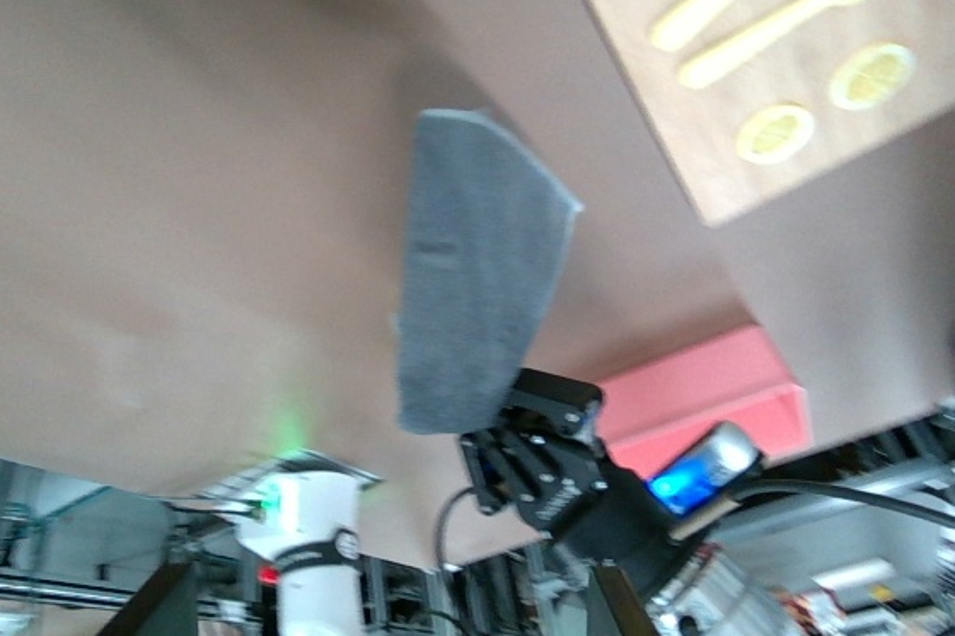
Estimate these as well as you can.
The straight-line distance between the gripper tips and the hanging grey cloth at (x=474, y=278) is 11 in.
